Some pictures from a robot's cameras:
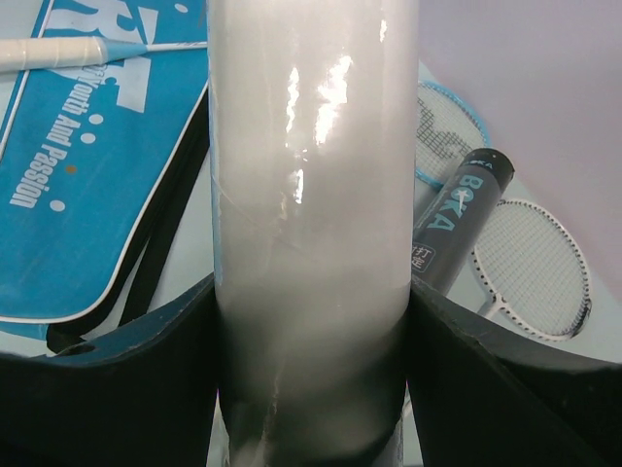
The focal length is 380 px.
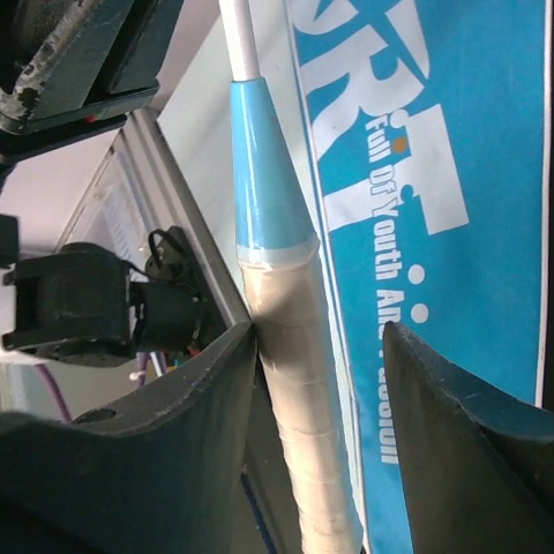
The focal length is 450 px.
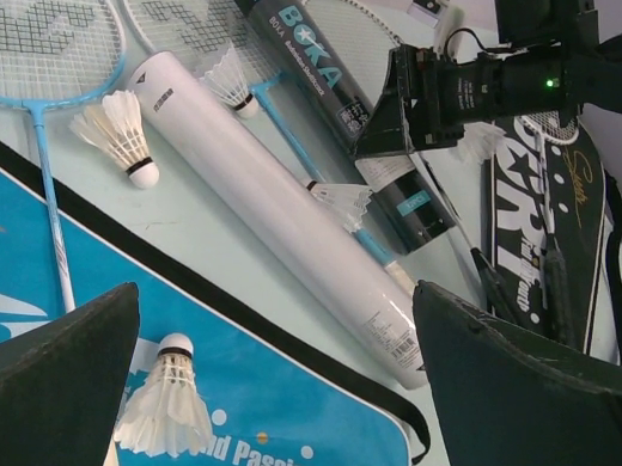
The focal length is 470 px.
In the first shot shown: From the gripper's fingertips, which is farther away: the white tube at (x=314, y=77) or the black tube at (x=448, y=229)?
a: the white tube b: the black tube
b
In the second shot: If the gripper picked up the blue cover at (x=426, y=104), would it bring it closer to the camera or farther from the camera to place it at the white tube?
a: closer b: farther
a
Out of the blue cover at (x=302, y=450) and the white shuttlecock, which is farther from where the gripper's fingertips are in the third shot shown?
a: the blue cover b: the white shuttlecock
a
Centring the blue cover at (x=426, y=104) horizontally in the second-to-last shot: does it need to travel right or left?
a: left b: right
a
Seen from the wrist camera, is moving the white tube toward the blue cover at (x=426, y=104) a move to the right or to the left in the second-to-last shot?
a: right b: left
a
